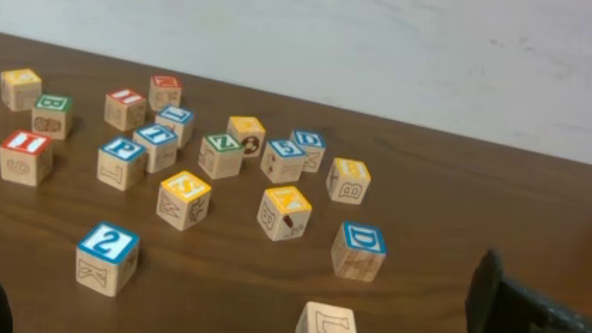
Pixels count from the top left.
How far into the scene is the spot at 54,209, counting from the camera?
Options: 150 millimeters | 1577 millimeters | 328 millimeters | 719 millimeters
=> 328 millimeters
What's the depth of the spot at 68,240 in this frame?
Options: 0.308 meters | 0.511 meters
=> 0.308 meters
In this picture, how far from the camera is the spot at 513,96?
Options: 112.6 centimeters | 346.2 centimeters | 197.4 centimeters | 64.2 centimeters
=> 64.2 centimeters
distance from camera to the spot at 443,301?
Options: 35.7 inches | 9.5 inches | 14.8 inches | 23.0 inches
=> 14.8 inches
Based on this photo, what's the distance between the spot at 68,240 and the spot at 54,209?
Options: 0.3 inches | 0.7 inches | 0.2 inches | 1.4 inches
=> 1.4 inches
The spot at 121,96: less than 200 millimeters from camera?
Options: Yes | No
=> No
